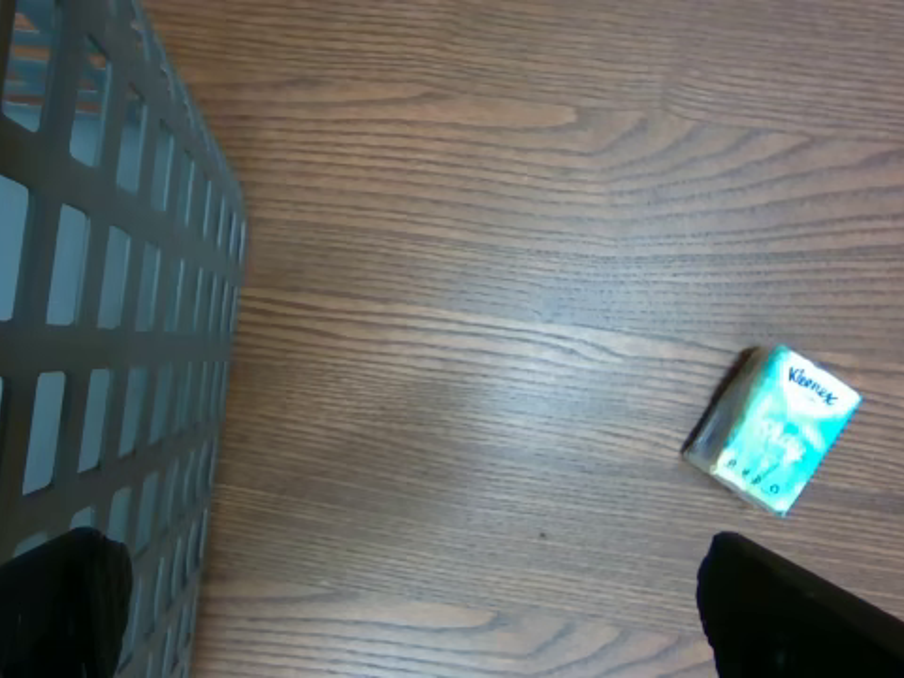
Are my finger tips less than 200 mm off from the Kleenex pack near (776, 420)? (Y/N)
N
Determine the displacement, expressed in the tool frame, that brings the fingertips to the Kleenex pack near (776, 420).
right 186 mm; down 99 mm; forward 186 mm
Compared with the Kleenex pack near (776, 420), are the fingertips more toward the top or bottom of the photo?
bottom
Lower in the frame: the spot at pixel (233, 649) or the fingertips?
the spot at pixel (233, 649)
